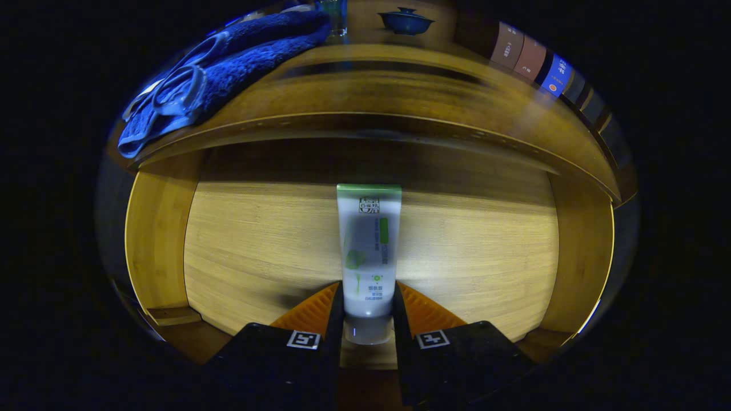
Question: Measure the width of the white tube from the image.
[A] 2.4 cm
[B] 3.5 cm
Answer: B

